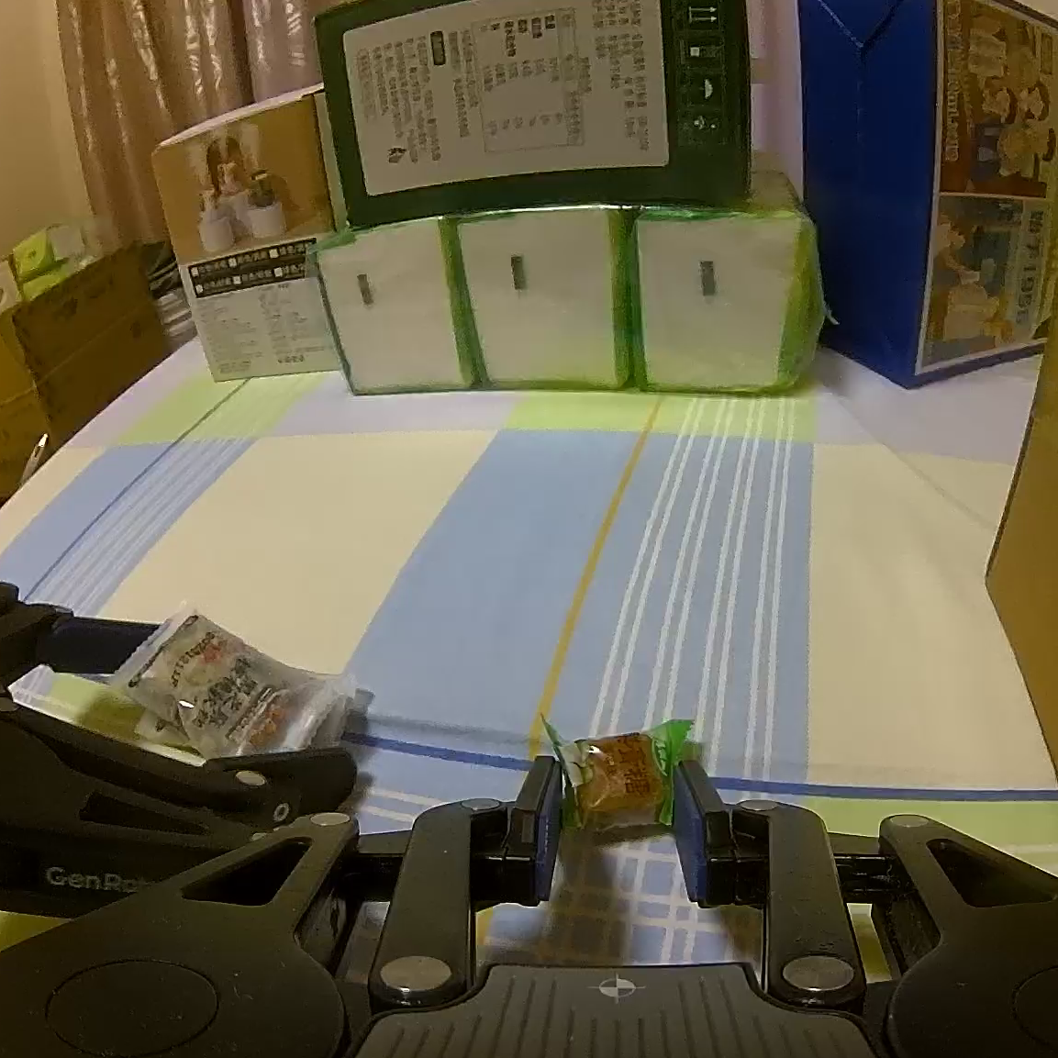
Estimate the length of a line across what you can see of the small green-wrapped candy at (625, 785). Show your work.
Physical size ~ 2.2 cm
Edges: (622, 734), (628, 829)
Apparent size = sqrt((628 - 622)**2 + (829 - 734)**2) = 95 px
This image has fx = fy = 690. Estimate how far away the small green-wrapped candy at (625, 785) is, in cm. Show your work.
Distance from the camera = focal length * physical size / apparent size = 690 * 2.2 / 95 = 16.0 cm
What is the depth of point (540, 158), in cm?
26.4
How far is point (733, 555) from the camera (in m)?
0.24
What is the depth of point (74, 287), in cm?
78.2
